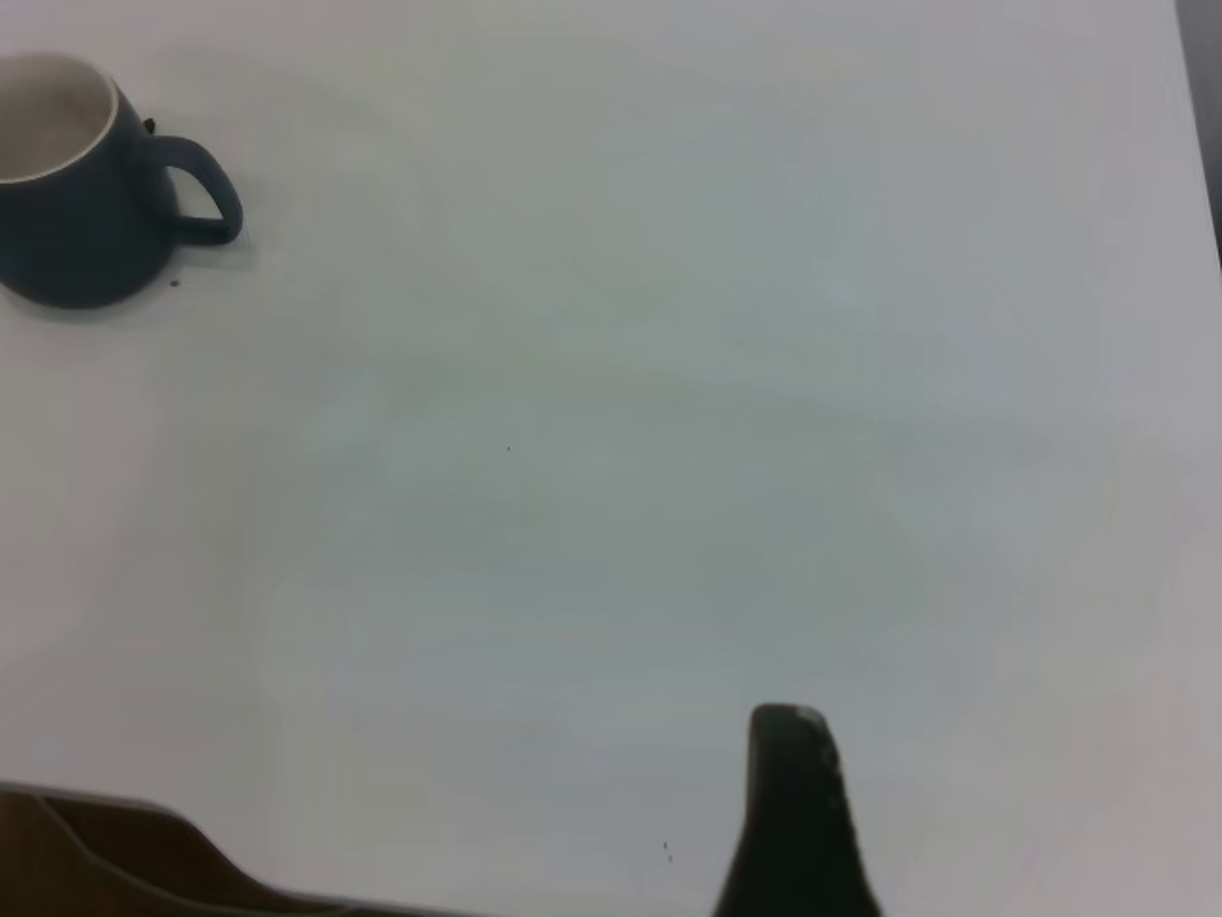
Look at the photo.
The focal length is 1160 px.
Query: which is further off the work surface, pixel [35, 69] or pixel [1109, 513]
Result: It's pixel [35, 69].
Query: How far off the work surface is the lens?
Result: It's 46.0 centimetres up.
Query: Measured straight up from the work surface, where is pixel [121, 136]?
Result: It's 8.5 centimetres up.
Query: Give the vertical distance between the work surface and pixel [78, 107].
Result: Its height is 6.7 centimetres.
